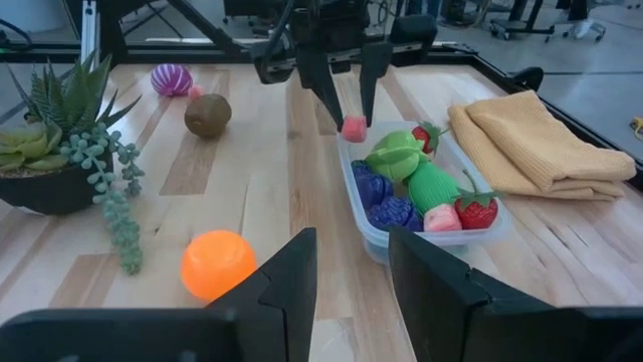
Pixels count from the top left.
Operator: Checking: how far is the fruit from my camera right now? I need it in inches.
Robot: 12.4 inches.
